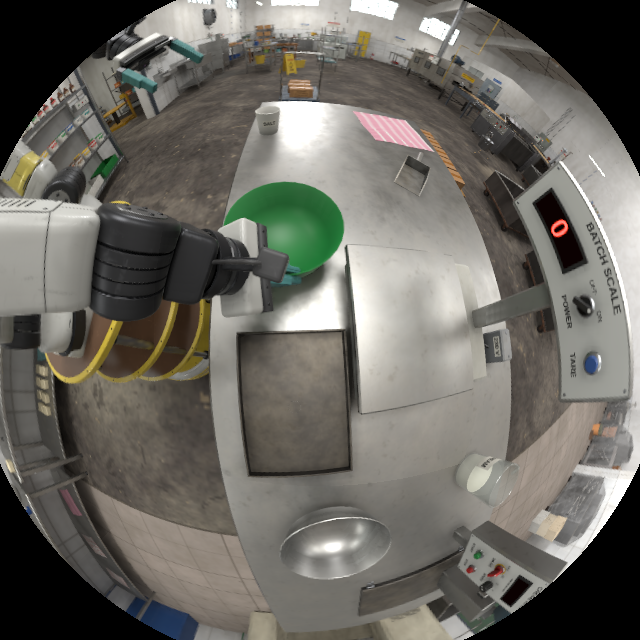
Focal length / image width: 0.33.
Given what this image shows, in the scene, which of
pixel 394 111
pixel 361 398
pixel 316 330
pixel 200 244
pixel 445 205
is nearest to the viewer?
pixel 200 244

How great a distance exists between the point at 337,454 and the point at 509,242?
9.977ft

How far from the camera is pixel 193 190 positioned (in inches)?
55.41

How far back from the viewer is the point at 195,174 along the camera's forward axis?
1.45 m

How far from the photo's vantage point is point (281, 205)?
412 mm

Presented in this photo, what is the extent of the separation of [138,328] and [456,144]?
4672 mm

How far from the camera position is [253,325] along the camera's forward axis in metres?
0.39

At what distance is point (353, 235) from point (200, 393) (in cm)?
122.7

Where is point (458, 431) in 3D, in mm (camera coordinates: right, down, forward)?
(338, 272, 388)

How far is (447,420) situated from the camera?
0.39 metres

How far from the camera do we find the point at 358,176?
0.51 meters

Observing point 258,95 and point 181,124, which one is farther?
point 258,95

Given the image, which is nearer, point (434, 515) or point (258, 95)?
point (434, 515)

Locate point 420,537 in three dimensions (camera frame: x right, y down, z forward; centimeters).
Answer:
(27.8, 60.1, 31.0)

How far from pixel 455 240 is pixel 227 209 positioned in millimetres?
632

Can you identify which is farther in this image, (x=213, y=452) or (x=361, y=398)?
(x=213, y=452)

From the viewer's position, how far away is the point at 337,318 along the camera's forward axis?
411mm

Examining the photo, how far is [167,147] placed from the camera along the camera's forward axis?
153.5cm

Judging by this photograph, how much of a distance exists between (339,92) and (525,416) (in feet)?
18.34

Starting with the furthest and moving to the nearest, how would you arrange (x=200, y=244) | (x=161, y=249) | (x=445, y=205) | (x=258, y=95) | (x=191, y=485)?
(x=258, y=95)
(x=191, y=485)
(x=445, y=205)
(x=200, y=244)
(x=161, y=249)

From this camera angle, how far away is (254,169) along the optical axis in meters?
0.48

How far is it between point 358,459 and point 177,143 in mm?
3358

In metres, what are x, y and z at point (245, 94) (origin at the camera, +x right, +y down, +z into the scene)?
(-1.295, -3.919, 1.982)
